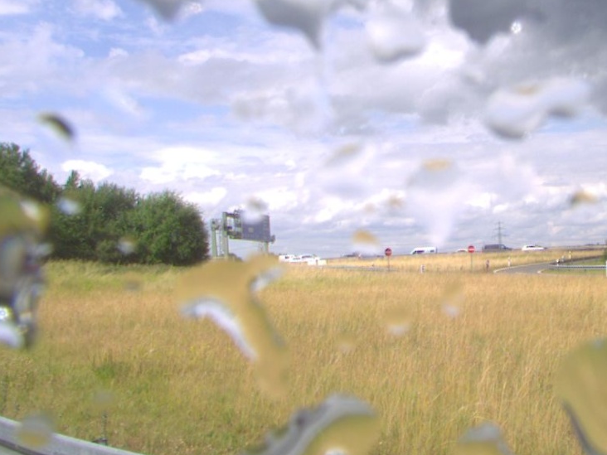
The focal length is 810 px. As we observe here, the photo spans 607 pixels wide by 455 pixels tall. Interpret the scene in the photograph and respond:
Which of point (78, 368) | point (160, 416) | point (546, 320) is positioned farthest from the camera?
point (546, 320)

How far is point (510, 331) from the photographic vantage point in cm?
1718

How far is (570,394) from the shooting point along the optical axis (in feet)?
32.3

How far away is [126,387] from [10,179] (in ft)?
195

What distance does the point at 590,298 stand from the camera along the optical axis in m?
22.4

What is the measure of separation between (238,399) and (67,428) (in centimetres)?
192

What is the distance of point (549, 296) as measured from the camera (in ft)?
78.7

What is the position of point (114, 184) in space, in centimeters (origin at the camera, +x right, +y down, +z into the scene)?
(-1694, -370, 7998)

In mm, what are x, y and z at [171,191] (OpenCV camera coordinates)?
(-11680, -3032, 78113)

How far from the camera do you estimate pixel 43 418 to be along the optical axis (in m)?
8.42

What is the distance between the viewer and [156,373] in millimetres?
11204

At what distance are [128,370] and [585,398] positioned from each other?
6.02 meters

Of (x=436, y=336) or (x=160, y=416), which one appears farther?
(x=436, y=336)

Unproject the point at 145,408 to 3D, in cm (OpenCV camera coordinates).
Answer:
(-168, 191, 924)

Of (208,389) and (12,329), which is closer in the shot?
(208,389)

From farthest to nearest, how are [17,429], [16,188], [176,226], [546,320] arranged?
[176,226] → [16,188] → [546,320] → [17,429]

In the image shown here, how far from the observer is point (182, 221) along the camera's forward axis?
7750 centimetres

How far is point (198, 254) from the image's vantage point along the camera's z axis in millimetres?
77822

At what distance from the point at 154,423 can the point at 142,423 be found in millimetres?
184

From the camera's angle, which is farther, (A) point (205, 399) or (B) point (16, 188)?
(B) point (16, 188)

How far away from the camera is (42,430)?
8.05 meters

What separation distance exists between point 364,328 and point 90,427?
9717 mm

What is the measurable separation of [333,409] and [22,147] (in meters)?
72.7
